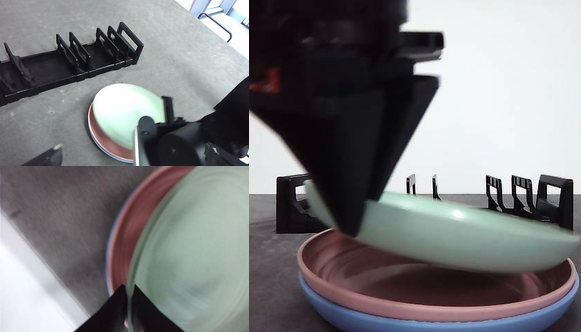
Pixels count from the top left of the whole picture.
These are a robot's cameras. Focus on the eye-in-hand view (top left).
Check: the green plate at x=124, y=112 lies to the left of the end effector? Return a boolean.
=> True
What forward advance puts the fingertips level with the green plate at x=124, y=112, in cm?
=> About 35.2 centimeters
